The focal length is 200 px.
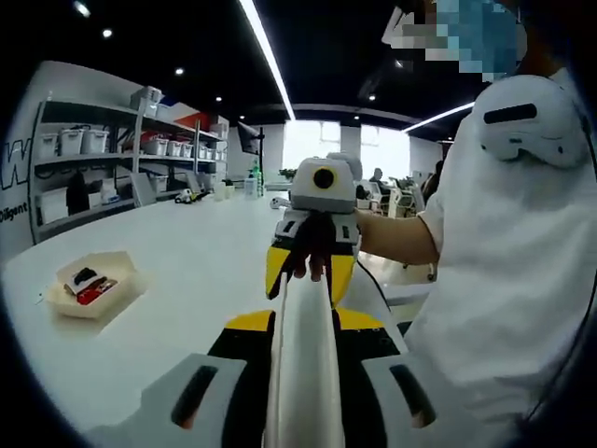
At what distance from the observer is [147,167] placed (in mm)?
2377

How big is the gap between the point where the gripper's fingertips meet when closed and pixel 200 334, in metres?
0.139

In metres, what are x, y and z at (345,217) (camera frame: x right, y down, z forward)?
(0.052, -0.007, 0.233)

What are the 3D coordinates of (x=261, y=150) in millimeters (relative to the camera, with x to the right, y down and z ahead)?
(-471, -834, 2131)

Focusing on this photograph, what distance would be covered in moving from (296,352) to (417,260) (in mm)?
287

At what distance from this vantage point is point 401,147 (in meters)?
5.343

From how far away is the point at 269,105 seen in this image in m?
4.539

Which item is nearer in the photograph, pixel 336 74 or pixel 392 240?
pixel 392 240

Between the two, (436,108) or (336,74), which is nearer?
(336,74)

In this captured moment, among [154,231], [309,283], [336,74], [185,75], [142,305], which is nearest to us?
[142,305]

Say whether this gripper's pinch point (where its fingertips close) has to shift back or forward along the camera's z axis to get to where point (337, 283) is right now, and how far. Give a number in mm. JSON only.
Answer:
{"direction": "forward", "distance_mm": 37}

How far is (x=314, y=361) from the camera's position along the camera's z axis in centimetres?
15.3

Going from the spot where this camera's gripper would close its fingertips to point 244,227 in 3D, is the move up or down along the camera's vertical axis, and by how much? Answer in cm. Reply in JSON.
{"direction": "up", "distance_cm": 3.8}

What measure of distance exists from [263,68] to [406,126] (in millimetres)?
4443

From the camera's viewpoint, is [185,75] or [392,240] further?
[185,75]

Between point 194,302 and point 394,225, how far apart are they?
0.345 m

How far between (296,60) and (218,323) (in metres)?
3.785

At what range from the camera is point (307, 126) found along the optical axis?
5373 mm

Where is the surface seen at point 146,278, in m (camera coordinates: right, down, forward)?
(-0.269, 0.096, 0.251)

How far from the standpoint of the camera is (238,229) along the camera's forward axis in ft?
1.890

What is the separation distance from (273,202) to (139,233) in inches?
24.32

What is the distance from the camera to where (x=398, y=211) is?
12.295 feet

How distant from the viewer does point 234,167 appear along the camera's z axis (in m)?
4.942

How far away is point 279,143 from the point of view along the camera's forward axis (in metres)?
5.448

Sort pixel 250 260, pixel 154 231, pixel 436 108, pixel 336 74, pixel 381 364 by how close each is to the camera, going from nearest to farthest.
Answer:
pixel 381 364, pixel 250 260, pixel 154 231, pixel 336 74, pixel 436 108

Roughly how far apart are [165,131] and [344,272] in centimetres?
370.4

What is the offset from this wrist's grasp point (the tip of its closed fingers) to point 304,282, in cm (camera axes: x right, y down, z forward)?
(0.6, 4.3, 17.9)
